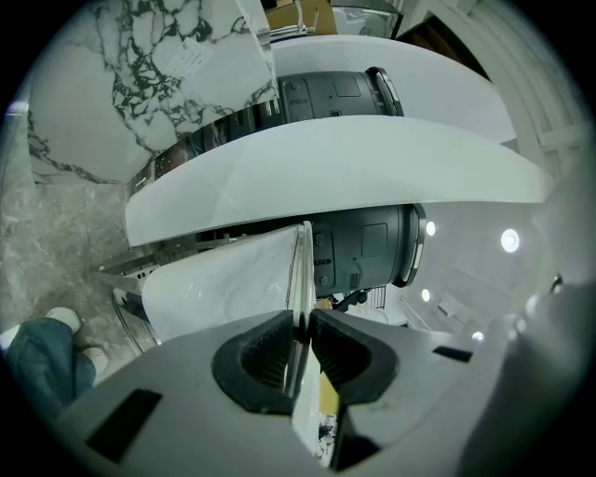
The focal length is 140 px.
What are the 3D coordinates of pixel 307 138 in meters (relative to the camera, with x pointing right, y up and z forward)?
(0.018, 0.222, 0.272)

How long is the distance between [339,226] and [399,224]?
0.939 feet

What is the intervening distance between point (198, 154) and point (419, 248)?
113.1 centimetres

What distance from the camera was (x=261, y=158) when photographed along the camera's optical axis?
29.2cm

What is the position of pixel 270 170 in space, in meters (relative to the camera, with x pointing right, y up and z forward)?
(-0.065, 0.154, 0.294)

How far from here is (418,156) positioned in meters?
0.241

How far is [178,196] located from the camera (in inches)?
13.24

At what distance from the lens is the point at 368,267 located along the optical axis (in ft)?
2.102

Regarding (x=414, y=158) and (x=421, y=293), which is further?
(x=421, y=293)

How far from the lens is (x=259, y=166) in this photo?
0.970ft

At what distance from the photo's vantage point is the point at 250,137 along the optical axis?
0.287 metres

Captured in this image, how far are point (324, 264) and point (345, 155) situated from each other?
486mm

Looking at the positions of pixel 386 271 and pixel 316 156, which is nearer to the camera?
pixel 316 156

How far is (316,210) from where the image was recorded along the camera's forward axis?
29.5cm

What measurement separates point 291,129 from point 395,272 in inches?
30.46

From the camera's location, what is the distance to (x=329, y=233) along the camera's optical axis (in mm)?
595

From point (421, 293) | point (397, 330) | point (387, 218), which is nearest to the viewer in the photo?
point (397, 330)
